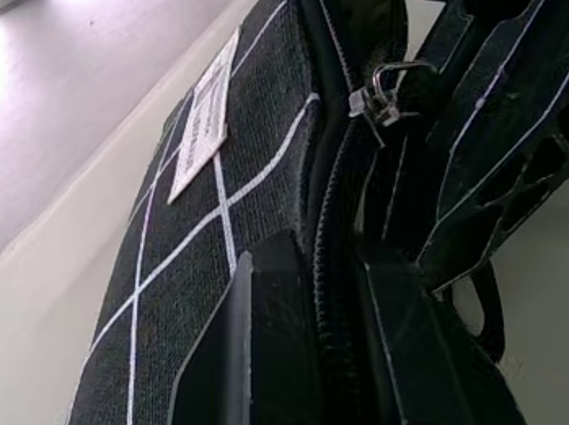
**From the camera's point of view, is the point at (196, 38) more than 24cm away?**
yep

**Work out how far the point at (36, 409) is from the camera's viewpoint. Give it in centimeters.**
18.9cm.

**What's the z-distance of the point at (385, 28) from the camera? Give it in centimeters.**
Around 14.6cm.

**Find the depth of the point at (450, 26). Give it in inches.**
Somewhere near 5.0in.

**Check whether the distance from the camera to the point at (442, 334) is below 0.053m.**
nope

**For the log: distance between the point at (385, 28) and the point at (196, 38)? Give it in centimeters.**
Looks like 24.0cm.

